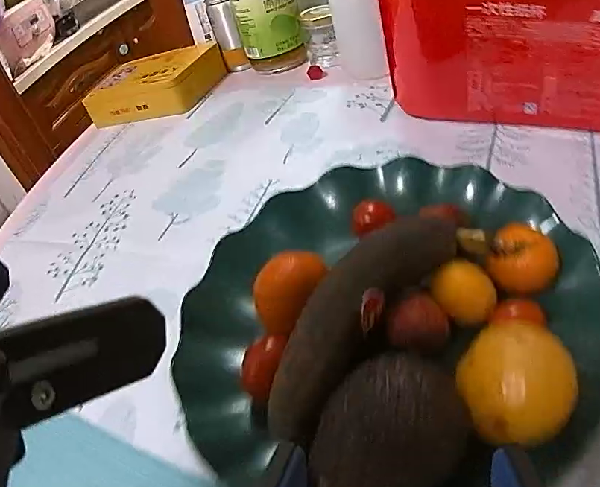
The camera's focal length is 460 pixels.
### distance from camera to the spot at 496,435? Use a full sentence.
The spot at 496,435 appears at a camera distance of 16.2 cm.

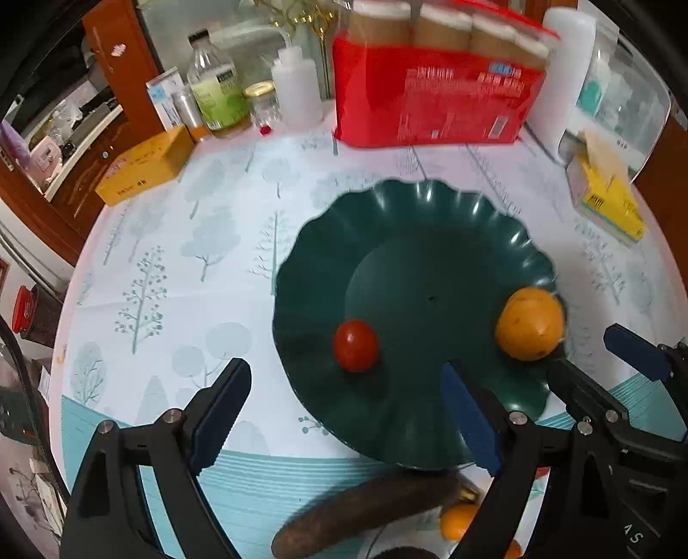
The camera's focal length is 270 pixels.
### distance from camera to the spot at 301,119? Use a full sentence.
The spot at 301,119 appears at a camera distance of 32.4 cm.

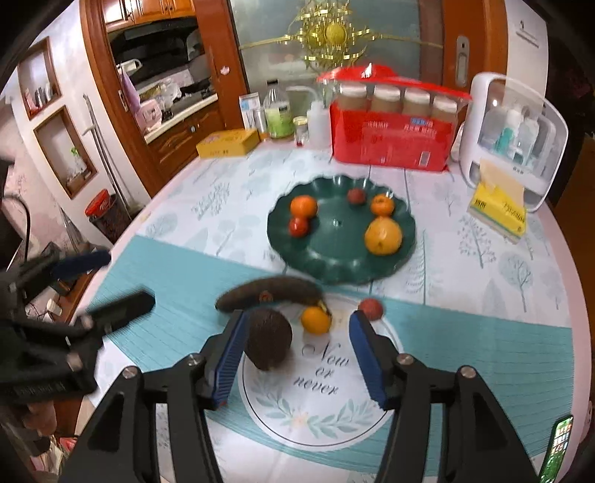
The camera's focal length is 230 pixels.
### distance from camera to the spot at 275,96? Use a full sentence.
The spot at 275,96 appears at a camera distance of 51.3 cm.

